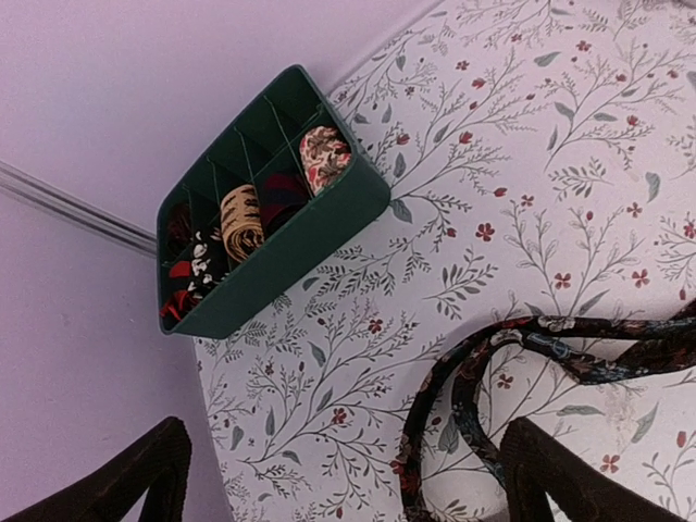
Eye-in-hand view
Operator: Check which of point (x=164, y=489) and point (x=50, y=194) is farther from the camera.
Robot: point (x=50, y=194)
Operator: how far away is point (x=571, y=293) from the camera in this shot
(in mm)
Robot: roughly 239mm
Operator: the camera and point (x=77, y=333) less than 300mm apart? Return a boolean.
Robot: false
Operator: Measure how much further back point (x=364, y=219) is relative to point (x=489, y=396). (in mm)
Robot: roughly 110mm
